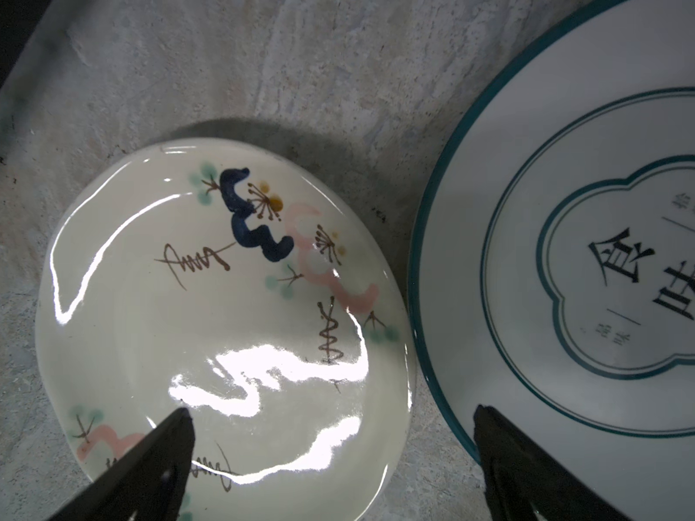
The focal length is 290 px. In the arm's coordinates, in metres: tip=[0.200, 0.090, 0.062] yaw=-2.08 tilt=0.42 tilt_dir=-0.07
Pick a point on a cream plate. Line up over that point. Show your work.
Cream plate: at (183, 325)
Spot straight below the gripper: (347, 357)
Offset right in the picture ≈ -0.095 m
Offset up in the picture ≈ 0.008 m
Picture right, in the arm's axes = (cos(yaw), sin(yaw)) = (cos(-2.08), sin(-2.08)) = (-0.487, -0.873)
Picture up, in the arm's axes = (-sin(yaw), cos(yaw)) = (0.873, -0.487)
Move = offset right × picture right + offset up × picture up = -0.095 × (-0.487, -0.873) + 0.008 × (0.873, -0.487) = (0.053, 0.079) m
Goal = tip + move = (0.200, 0.090) + (0.053, 0.079) = (0.253, 0.169) m
Length of the move = √(0.053² + 0.079²) = 0.095 m
Lined up to begin with (within 0.02 m)? 0.095 ≥ 0.02, so no
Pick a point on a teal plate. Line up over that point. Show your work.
Teal plate: at (514, 158)
Spot straight below the gripper: (347, 357)
Offset right in the picture ≈ 0.071 m
Offset up in the picture ≈ 0.086 m
Picture right, in the arm's axes = (cos(yaw), sin(yaw)) = (cos(-2.08), sin(-2.08)) = (-0.487, -0.873)
Picture up, in the arm's axes = (-sin(yaw), cos(yaw)) = (0.873, -0.487)
Move = offset right × picture right + offset up × picture up = 0.071 × (-0.487, -0.873) + 0.086 × (0.873, -0.487) = (0.041, -0.104) m
Goal = tip + move = (0.200, 0.090) + (0.041, -0.104) = (0.241, -0.014) m
Length of the move = √(0.041² + (-0.104)²) = 0.112 m
Lined up to begin with (within 0.02 m)? 0.112 ≥ 0.02, so no
